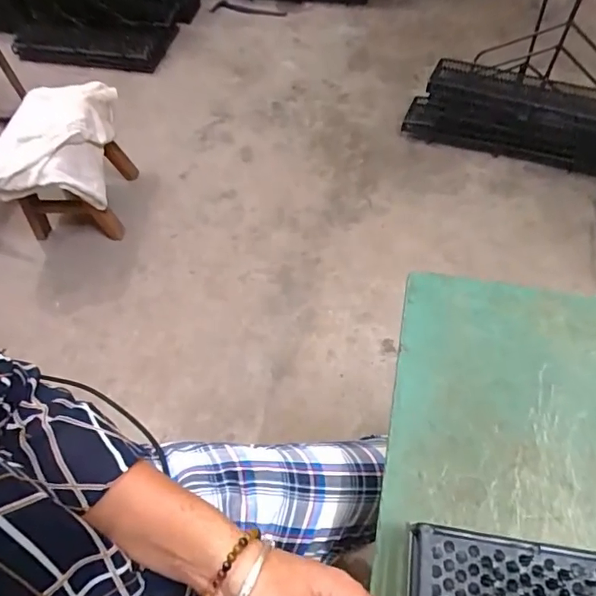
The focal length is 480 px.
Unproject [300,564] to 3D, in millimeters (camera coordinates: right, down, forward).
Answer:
(2, 173, 311)

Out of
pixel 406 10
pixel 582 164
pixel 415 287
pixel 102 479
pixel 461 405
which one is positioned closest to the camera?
pixel 102 479

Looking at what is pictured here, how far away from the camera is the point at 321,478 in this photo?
0.526m

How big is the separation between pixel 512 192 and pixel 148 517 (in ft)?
4.558

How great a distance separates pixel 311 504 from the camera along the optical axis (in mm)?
510

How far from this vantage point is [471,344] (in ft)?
1.629

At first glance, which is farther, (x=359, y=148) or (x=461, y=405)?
(x=359, y=148)

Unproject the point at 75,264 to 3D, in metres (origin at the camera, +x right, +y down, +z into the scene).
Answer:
(-0.695, -0.106, 1.518)

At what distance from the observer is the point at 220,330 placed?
1.286 m

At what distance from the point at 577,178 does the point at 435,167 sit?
419mm

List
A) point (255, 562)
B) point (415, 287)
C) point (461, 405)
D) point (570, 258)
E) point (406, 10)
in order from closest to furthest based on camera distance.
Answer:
point (255, 562), point (461, 405), point (415, 287), point (570, 258), point (406, 10)

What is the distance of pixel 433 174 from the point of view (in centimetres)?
147.9

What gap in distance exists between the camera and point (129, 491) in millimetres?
333

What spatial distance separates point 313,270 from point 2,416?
41.22 inches

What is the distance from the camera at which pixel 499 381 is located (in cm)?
47.5

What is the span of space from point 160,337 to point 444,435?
40.52 inches

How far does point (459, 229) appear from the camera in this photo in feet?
4.459

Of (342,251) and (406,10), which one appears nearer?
(342,251)

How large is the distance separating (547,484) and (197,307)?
106.3cm

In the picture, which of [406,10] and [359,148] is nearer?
[359,148]

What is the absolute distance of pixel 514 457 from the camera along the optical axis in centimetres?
43.6

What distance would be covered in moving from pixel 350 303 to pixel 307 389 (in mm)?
258

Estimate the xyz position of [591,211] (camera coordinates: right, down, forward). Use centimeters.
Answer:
(81.6, -24.2, 129.3)
